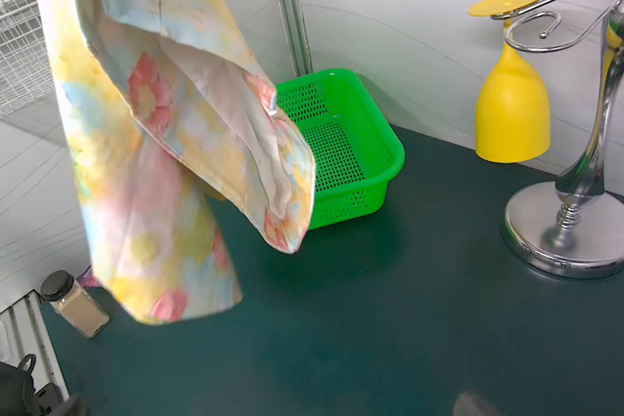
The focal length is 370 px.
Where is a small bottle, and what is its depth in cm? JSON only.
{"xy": [60, 290], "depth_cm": 53.6}
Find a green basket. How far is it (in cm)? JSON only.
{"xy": [359, 153], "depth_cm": 68.9}
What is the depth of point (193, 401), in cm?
47.5
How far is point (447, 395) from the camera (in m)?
0.409
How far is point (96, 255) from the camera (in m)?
0.245
